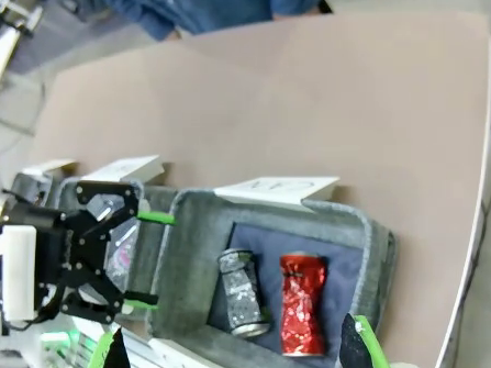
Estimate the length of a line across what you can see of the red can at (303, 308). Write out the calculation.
True size ~ 12.4 cm
Edge pixels: (303, 253), (303, 355)
Size in pixels = 355 - 253 = 102 px
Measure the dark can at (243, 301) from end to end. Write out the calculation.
True size ~ 12.3 cm
Edge pixels: (231, 248), (252, 336)
Size in pixels = sqrt((252 - 231)**2 + (336 - 248)**2) = 90 px
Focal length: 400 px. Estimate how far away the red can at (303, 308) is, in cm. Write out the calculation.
Depth = focal length * true size / size in pixels = 400 * 12.4 / 102 = 48.6 cm
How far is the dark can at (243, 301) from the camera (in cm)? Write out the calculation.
Depth = focal length * true size / size in pixels = 400 * 12.3 / 90 = 54.7 cm
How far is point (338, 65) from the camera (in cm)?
54.1
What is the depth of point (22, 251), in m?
0.272
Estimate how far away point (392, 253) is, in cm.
44.2
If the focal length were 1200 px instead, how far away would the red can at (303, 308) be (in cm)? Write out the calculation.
Depth = focal length * true size / size in pixels = 1200 * 12.4 / 102 = 145.9 cm
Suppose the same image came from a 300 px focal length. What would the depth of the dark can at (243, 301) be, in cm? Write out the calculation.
Depth = focal length * true size / size in pixels = 300 * 12.3 / 90 = 41.0 cm
